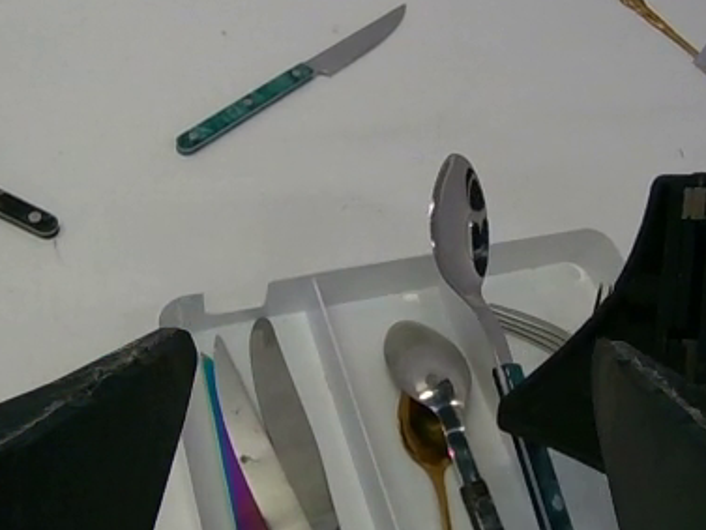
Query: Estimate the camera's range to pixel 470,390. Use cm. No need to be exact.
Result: 39 cm
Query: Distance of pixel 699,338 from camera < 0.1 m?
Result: no
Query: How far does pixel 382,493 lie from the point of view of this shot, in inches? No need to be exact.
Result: 13 in
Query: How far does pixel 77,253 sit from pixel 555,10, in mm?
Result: 441 mm
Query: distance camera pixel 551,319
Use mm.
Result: 428 mm
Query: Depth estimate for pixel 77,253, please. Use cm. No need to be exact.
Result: 41 cm
